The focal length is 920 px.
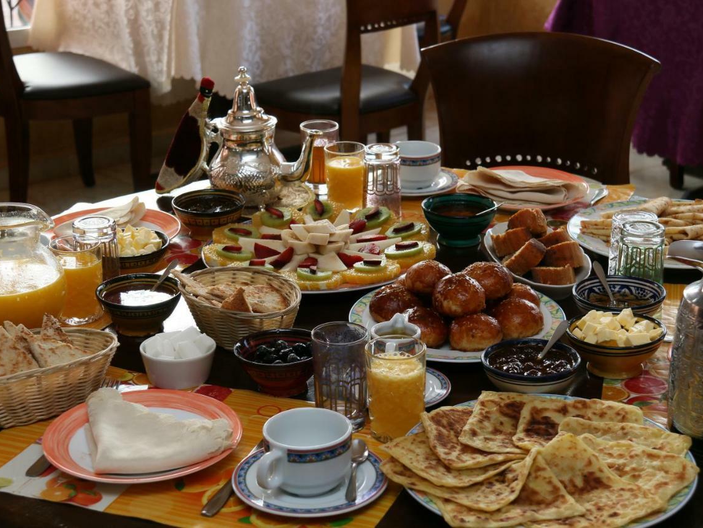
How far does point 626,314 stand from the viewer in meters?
1.36

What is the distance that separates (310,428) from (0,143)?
422 centimetres

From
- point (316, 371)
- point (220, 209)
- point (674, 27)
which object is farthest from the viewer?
point (674, 27)

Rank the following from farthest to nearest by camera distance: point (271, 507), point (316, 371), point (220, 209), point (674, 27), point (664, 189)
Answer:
point (664, 189) → point (674, 27) → point (220, 209) → point (316, 371) → point (271, 507)

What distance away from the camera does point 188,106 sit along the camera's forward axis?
5.20m

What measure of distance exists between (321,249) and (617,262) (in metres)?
0.54

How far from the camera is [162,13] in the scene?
12.5 ft

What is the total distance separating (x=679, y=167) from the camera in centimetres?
474

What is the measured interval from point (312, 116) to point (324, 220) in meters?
2.04

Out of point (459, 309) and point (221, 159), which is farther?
point (221, 159)

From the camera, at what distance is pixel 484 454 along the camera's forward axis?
107cm

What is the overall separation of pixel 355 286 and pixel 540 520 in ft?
2.36

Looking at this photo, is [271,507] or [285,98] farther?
[285,98]

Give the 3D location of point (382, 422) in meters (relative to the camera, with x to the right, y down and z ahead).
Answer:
(0.04, 0.20, 1.19)

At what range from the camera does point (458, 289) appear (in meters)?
1.39

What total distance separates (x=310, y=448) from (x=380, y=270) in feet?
2.22

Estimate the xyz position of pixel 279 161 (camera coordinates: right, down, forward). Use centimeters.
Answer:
(-16, -23, 207)

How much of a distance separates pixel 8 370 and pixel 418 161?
1186 millimetres

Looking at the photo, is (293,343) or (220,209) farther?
(220,209)

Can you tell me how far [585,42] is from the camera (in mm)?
2577

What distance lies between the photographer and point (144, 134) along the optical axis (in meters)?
4.09

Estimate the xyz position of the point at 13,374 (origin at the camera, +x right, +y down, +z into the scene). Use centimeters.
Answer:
(-44, 14, 119)

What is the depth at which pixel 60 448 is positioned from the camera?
1.15 metres
